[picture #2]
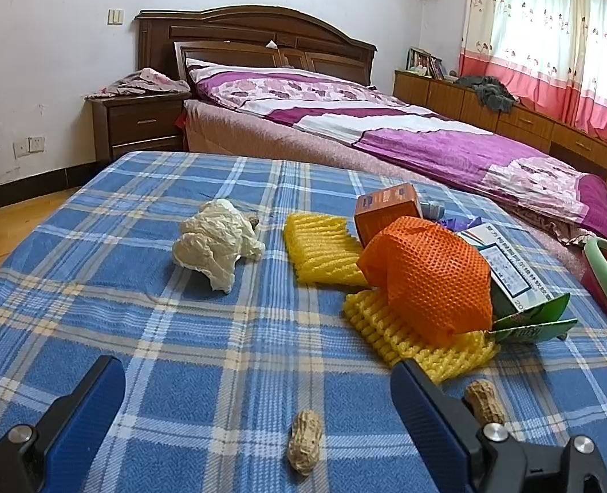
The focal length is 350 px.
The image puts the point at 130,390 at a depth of 14.0 cm.
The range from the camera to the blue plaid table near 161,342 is 17.0 cm.
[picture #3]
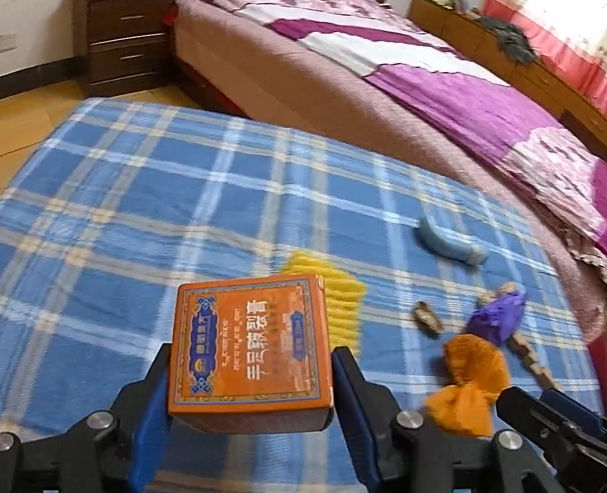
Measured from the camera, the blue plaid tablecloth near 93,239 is 19.3 cm away.
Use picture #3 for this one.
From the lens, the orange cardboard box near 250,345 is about 10.1 cm away.
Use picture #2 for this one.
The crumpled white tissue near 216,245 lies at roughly 20.9 cm from the camera.
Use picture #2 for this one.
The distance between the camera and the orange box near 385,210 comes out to 25.2 cm.
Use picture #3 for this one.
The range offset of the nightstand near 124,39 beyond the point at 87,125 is 90.5 cm.
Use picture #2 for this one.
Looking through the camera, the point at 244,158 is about 47.0 cm away.
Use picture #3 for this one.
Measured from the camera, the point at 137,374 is 15.1 cm away.
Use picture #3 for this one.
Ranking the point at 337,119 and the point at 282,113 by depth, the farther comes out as the point at 282,113.
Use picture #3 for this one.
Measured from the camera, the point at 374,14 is 175.2 cm away.
